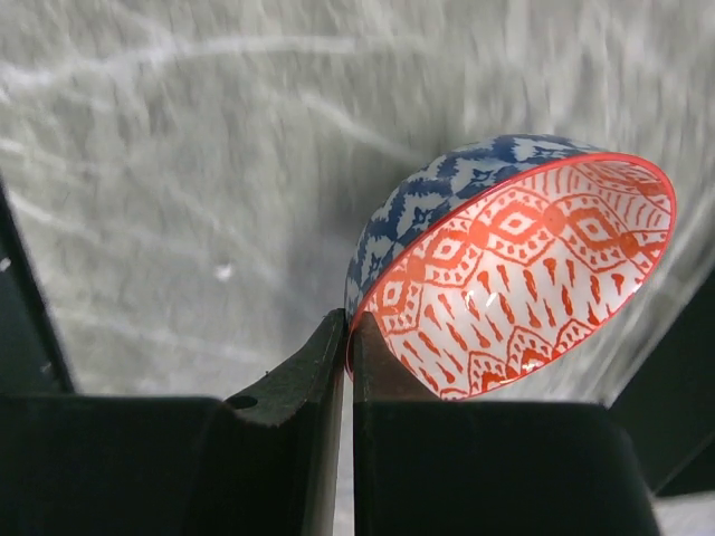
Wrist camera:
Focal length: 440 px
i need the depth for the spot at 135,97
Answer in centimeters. 14.6cm
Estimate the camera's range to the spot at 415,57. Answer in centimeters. 15.6cm
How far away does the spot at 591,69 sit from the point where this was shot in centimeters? 17.1cm
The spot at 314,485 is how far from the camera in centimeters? 6.5cm
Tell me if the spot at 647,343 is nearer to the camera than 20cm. No
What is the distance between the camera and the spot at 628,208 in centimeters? 14.4cm
